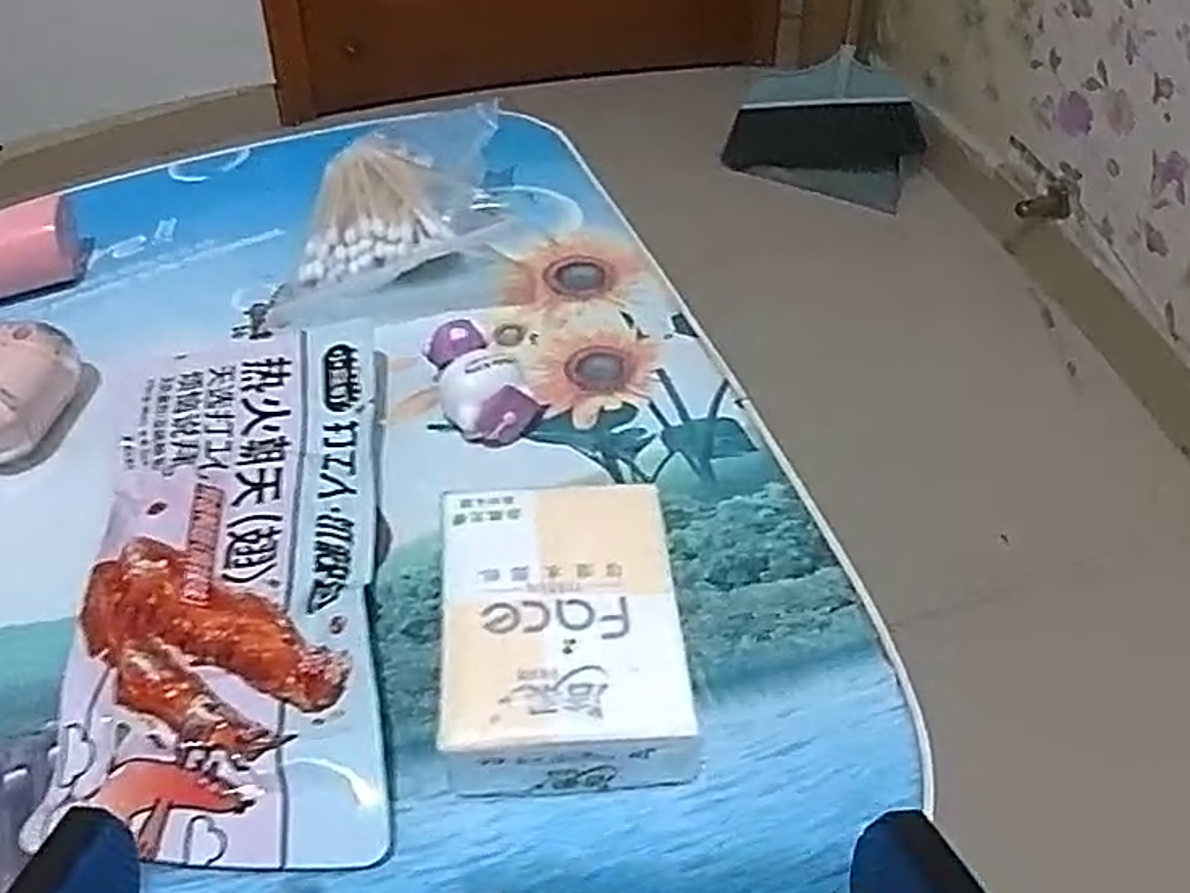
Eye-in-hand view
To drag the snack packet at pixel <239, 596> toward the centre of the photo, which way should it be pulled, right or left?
right
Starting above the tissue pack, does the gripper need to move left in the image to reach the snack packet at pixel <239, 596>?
yes
